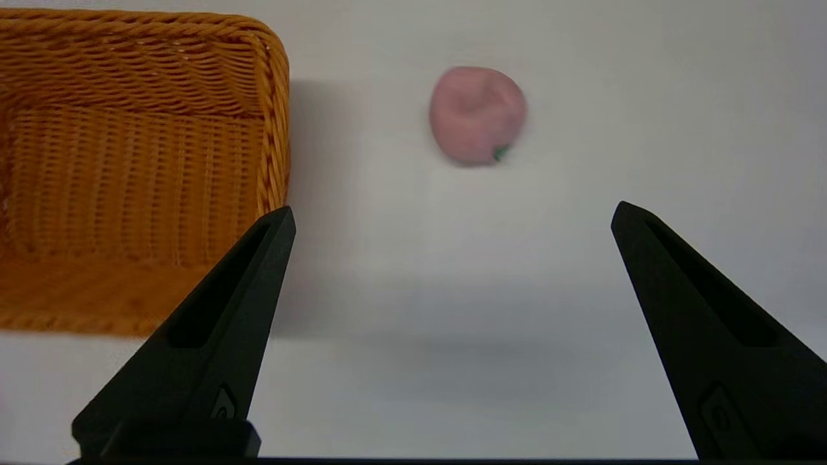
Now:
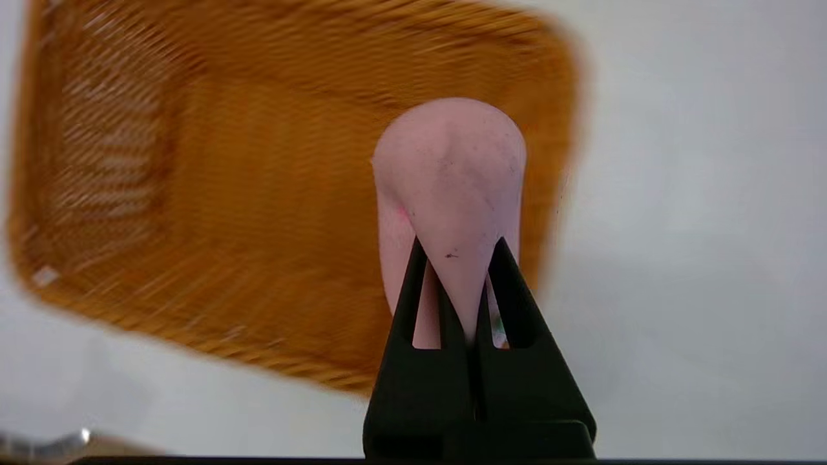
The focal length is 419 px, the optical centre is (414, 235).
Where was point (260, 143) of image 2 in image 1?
[86, 161]
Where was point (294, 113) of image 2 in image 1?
[111, 132]
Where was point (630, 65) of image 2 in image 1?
[379, 51]
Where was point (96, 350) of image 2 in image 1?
out of view
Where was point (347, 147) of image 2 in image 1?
[160, 153]
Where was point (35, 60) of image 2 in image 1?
out of view
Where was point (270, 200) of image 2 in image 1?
[100, 208]
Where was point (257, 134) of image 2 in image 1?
[82, 153]
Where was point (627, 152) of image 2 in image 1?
[389, 121]
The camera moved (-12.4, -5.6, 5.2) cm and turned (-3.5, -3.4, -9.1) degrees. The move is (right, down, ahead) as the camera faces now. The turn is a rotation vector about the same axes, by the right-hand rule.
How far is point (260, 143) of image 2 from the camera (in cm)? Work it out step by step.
In image 1: (86, 161)
Lens distortion: small
Without the rotation = (86, 161) rotated by (3.5, 3.4, 9.1) degrees = (137, 90)
Shift in x = 137 - 260 = -123 px
Pixels from centre = 137 - 414 = -277 px
Depth = (focal length * move right - pixels from centre * move ahead) / shift = (419 * (-12.4) - (-277) * 5.2) / (-123) = (-5195.6 - (-1440.4)) / (-123) = -3755.2 / (-123) = 30.5 cm
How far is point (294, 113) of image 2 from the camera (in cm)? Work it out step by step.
In image 1: (111, 132)
Lens distortion: small
Without the rotation = (111, 132) rotated by (3.5, 3.4, 9.1) degrees = (163, 65)
Shift in x = 163 - 294 = -131 px
Pixels from centre = 163 - 414 = -251 px
Depth = (focal length * move right - pixels from centre * move ahead) / shift = (419 * (-12.4) - (-251) * 5.2) / (-131) = (-5195.6 - (-1305.2)) / (-131) = -3890.4 / (-131) = 29.7 cm
